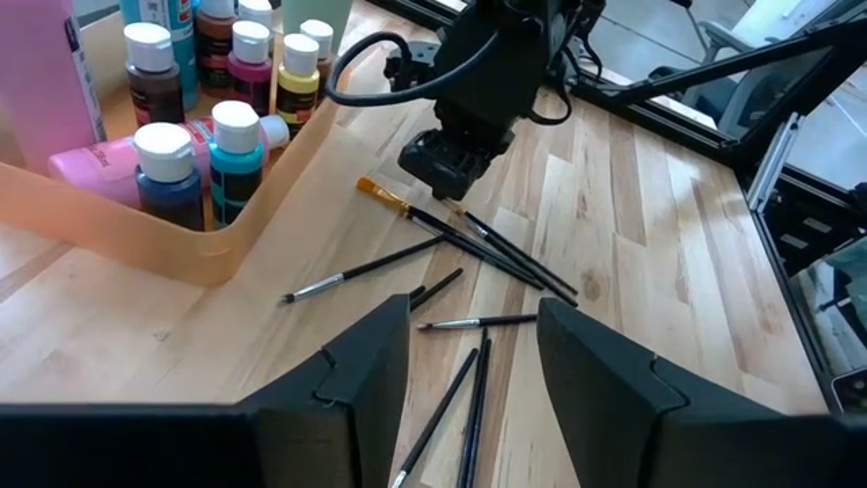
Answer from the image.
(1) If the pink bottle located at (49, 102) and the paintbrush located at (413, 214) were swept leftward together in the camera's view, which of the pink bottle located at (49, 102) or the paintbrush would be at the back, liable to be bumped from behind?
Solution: the paintbrush
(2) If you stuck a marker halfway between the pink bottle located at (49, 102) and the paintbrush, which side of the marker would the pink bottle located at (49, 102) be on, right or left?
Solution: left
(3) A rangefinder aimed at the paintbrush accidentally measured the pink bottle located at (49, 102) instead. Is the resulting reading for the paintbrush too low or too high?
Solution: too low
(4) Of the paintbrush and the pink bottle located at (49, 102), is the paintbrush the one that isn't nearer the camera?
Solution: yes
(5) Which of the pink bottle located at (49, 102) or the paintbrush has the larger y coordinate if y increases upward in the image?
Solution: the pink bottle
